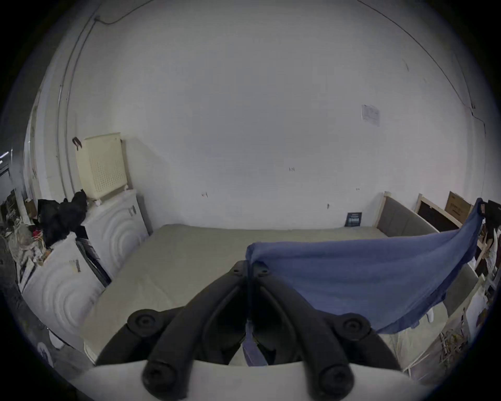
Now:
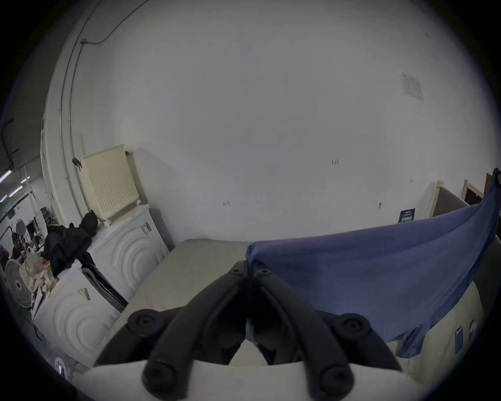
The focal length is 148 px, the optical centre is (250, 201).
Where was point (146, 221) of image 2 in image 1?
[133, 205]
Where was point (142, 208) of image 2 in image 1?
[130, 192]
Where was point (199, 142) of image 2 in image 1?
[190, 142]
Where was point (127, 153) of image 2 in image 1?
[121, 140]
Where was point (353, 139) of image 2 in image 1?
[309, 153]
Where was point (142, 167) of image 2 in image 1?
[133, 156]
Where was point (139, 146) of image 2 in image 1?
[133, 136]
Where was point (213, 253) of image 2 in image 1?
[191, 235]
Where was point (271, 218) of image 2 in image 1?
[240, 208]
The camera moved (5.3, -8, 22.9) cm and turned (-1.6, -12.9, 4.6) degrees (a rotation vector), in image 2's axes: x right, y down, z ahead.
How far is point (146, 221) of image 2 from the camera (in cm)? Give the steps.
Same point in image 1: (133, 205)
Lens distortion: too large to triangulate
Depth by eye ≈ 89.5 cm
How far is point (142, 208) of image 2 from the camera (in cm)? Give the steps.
Same point in image 1: (130, 192)
Lens distortion: too large to triangulate
Depth by eye ≈ 88.5 cm
